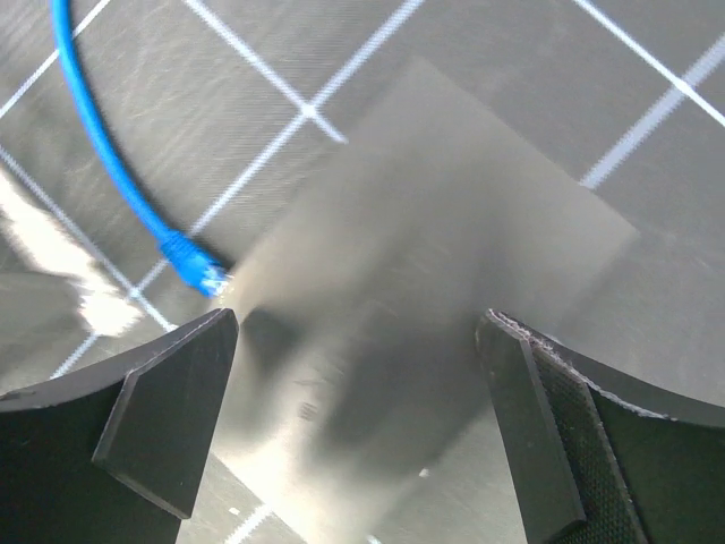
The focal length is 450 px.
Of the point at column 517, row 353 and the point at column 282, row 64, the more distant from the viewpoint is the point at column 282, row 64.
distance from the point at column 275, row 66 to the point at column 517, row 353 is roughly 15.1 centimetres
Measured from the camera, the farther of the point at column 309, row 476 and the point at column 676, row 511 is the point at column 309, row 476.
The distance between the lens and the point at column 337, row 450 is 17.7 centimetres.
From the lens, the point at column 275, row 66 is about 18.8 centimetres away.
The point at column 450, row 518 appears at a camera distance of 17.6 centimetres.
